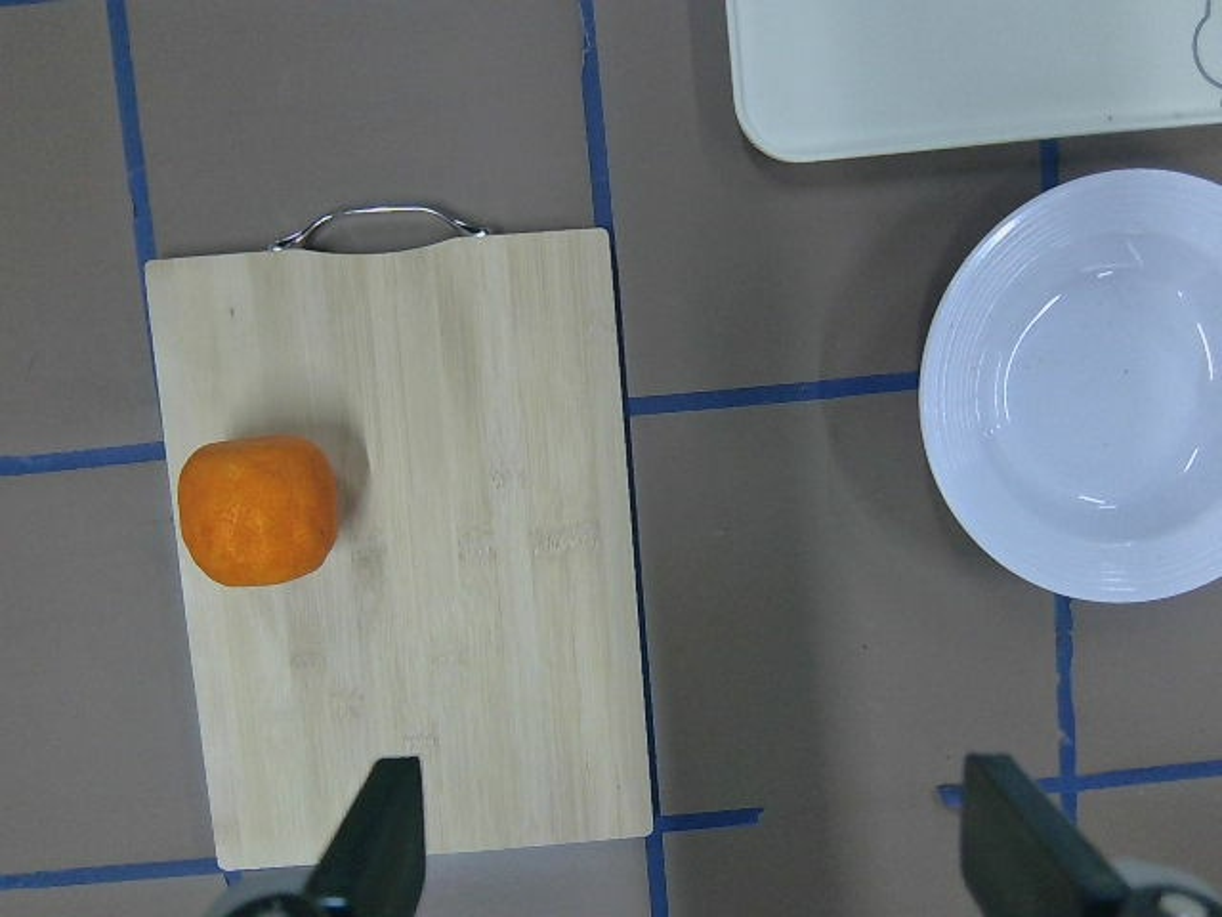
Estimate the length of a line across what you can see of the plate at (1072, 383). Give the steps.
Actual size ≈ 21.3 cm
Opposite edges: (1071, 182), (1071, 595)
Apparent size = 595 − 182 = 413 px
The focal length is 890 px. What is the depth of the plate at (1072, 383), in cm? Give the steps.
Distance from the camera = focal length × actual size / apparent size = 890 × 21.3 / 413 = 45.9 cm
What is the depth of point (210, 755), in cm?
48.4
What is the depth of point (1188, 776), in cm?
51.5
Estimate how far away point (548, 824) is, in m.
0.494
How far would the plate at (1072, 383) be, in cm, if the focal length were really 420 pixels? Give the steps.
Distance from the camera = focal length × actual size / apparent size = 420 × 21.3 / 413 = 21.7 cm
